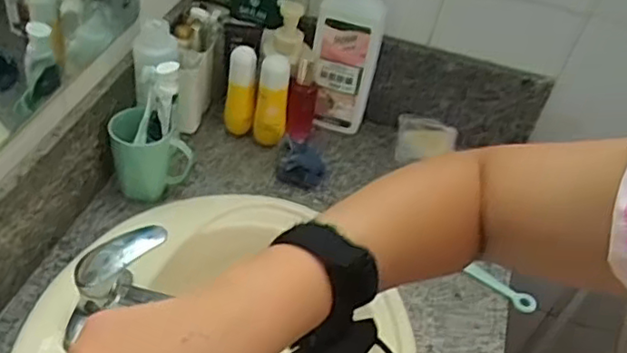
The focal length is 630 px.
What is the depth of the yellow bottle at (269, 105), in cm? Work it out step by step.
Edge pixels: (277, 53), (267, 146)
True size ≈ 14.3 cm
Apparent size = √((277 − 267)² + (146 − 53)²) = 94 px
Distance = focal length × true size ÷ apparent size = 630 × 14.3 ÷ 94 = 95.8 cm
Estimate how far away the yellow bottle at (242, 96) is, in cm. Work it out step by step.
Edge pixels: (246, 45), (236, 136)
True size ≈ 14.2 cm
Apparent size = √((246 − 236)² + (136 − 45)²) = 92 px
Distance = focal length × true size ÷ apparent size = 630 × 14.2 ÷ 92 = 97.2 cm
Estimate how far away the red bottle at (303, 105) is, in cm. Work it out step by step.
Edge pixels: (307, 59), (295, 142)
True size ≈ 13.0 cm
Apparent size = √((307 − 295)² + (142 − 59)²) = 84 px
Distance = focal length × true size ÷ apparent size = 630 × 13.0 ÷ 84 = 97.5 cm
